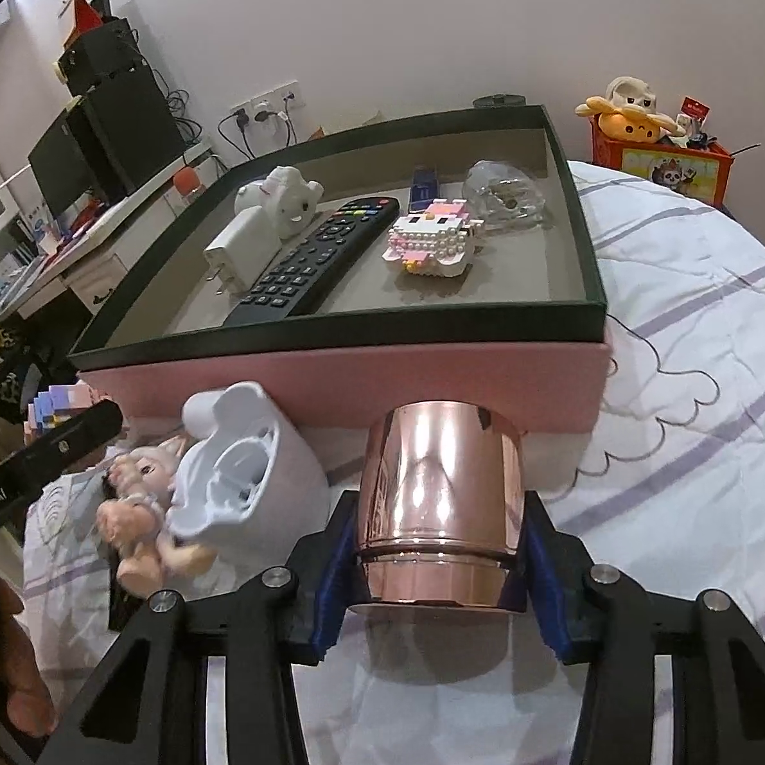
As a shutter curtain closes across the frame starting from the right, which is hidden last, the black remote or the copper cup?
The black remote.

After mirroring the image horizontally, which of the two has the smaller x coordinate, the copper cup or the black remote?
The copper cup.

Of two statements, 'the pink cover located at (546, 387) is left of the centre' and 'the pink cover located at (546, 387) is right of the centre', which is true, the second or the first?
The second.

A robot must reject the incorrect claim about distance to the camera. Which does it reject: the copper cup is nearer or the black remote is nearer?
The black remote is nearer.

